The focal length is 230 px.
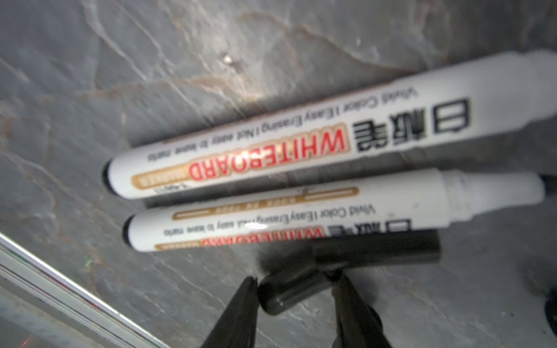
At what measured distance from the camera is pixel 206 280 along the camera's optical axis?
119 millimetres

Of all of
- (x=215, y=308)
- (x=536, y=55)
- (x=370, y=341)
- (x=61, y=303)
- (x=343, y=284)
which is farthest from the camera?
(x=61, y=303)

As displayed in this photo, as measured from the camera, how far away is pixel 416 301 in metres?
0.093

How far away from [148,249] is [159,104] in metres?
0.048

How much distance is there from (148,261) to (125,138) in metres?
0.068

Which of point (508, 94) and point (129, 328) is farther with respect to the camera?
point (129, 328)

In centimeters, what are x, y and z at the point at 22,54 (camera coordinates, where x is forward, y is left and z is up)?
(6.9, 7.1, 3.2)

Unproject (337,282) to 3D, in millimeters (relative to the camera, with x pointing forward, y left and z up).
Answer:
(88, -22, -38)

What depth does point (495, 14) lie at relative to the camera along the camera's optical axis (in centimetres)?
3.9

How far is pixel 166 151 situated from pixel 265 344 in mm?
133

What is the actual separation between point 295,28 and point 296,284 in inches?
3.04

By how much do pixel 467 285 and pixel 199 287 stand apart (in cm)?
11.7

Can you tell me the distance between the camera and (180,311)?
146 mm

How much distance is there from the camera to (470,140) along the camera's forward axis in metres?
0.053

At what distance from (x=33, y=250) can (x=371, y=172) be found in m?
0.182

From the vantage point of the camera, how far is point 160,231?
0.265 ft

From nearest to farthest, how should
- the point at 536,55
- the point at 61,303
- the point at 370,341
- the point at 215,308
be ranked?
1. the point at 536,55
2. the point at 370,341
3. the point at 215,308
4. the point at 61,303

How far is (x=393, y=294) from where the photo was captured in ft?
0.309

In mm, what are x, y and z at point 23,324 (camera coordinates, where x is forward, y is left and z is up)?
(223, 212, -117)

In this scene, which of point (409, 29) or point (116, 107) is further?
point (116, 107)

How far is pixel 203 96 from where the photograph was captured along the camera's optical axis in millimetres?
63

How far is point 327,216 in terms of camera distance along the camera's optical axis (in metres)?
0.060

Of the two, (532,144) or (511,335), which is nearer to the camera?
(532,144)
